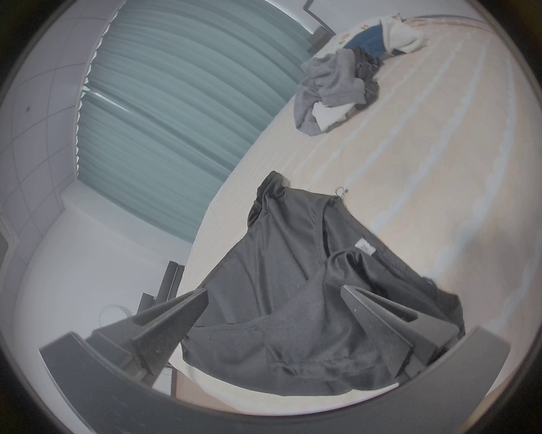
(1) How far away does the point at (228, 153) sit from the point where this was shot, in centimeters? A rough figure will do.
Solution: 151 centimeters
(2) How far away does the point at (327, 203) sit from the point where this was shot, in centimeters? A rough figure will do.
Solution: 20 centimeters
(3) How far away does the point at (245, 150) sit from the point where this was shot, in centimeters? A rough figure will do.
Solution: 151 centimeters
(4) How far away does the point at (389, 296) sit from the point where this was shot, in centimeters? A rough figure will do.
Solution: 9 centimeters
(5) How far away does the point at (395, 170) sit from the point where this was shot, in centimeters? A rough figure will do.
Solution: 14 centimeters
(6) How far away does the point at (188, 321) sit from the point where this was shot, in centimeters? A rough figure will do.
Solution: 6 centimeters
